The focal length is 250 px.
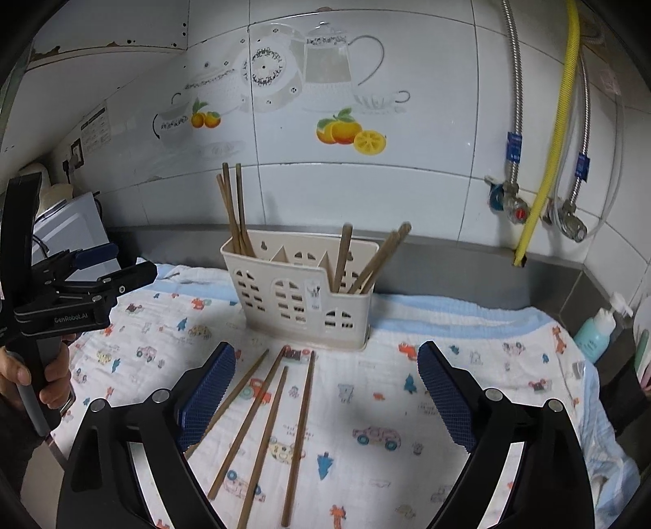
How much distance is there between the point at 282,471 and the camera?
0.683 ft

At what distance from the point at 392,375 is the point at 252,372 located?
189 mm

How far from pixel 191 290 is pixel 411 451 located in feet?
1.55

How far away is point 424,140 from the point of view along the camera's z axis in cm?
29.4

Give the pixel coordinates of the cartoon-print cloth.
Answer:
(468, 366)

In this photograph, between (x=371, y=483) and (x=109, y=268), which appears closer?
(x=371, y=483)

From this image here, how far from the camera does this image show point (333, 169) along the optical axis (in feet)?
1.15

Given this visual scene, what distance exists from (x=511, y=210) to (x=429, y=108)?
17.7 cm

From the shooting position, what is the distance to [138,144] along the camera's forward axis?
36.6 centimetres

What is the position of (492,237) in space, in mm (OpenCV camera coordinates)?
(280, -66, 349)

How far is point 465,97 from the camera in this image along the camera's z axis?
238 millimetres

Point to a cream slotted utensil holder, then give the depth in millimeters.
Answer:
(301,293), 294 millimeters

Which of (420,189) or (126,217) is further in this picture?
(126,217)

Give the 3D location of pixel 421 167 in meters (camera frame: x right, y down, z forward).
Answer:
(0.140, -0.157, 0.319)

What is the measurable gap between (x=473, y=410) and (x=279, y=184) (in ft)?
1.29

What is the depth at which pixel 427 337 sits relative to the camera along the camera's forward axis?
1.167 ft

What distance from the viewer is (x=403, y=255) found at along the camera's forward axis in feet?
1.25

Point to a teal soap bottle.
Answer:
(598, 330)

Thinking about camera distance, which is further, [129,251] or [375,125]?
[129,251]

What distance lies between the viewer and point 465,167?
0.983 ft
